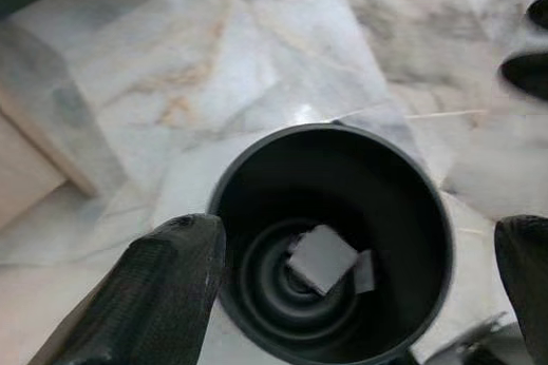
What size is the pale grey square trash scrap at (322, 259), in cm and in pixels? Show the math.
True size ≈ 9.8 cm
Edge pixels: (300, 238), (341, 276)
Apparent size = √((341 - 300)² + (276 - 238)²) = 56 px
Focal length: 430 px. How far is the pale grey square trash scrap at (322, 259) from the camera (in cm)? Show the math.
Distance from the camera = focal length · true size / apparent size = 430 · 9.8 / 56 = 75.2 cm
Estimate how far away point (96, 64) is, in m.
0.84
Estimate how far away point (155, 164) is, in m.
0.79
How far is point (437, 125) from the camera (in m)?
0.94
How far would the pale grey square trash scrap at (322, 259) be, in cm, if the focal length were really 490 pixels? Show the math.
Distance from the camera = focal length · true size / apparent size = 490 · 9.8 / 56 = 85.8 cm
